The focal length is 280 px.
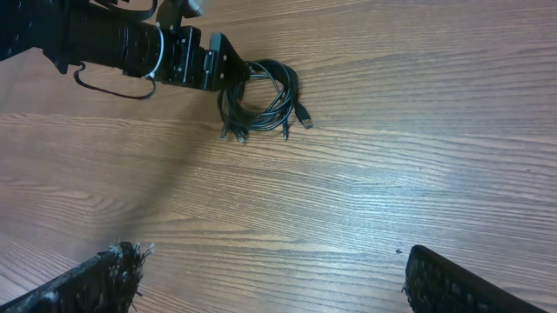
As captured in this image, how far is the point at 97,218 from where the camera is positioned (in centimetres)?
52.9

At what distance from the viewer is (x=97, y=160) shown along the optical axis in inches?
22.59

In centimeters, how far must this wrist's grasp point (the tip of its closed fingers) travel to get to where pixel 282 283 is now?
31.2

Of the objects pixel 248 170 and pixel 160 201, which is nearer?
pixel 248 170

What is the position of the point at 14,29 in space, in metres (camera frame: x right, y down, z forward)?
(-0.202, -0.097, 0.217)

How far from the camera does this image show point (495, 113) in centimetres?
34.1

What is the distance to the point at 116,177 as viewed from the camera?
1.777 ft

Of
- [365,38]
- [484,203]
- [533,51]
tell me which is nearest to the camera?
[484,203]

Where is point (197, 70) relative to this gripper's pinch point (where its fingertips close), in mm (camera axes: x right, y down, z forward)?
(-89, -132, 228)

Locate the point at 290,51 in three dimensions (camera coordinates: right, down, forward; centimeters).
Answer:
(2.4, -17.5, 47.8)

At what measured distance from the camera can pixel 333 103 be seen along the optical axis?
0.422m

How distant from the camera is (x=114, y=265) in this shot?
0.079 metres

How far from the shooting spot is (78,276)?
0.069m

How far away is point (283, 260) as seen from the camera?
383 millimetres

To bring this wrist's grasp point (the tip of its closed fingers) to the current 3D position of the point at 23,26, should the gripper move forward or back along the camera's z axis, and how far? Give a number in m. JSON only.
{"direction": "forward", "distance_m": 0.126}

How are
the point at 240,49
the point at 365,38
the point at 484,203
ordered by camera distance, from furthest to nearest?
the point at 240,49 > the point at 365,38 > the point at 484,203

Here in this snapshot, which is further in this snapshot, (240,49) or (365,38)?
(240,49)

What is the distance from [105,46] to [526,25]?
1.626 ft

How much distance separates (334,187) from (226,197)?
16.8cm

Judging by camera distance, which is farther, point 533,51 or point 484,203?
point 533,51

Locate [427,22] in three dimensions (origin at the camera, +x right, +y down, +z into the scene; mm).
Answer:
(220, -193, 406)

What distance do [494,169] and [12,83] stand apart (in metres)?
1.124

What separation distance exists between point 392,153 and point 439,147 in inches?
2.24

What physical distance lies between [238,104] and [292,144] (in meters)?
0.117

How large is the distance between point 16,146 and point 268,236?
0.711 m

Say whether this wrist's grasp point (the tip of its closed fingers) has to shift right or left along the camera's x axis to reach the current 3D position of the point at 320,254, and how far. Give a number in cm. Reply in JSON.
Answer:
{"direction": "right", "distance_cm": 5.9}

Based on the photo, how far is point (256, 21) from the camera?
527 millimetres
